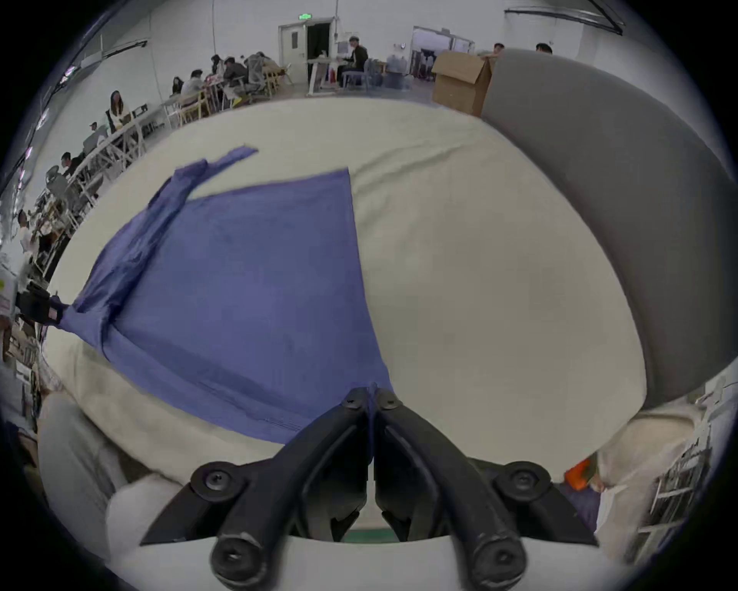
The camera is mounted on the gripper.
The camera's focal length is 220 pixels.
(1) How far back from the lens is the spot at pixel column 202, row 150?
Solution: around 0.461 metres
(2) How far back from the lens is the spot at pixel column 515, row 218?
Solution: around 0.344 metres
(3) How far back from the lens is the spot at pixel column 309, row 174?
Solution: around 0.356 metres
(4) How far back from the lens is the spot at pixel column 512, row 173?
Solution: around 0.460 metres
(5) How far back from the lens is the spot at pixel column 462, row 156?
Solution: around 0.465 metres
(6) How far back from the lens is the spot at pixel column 360, row 121?
Solution: around 0.553 metres
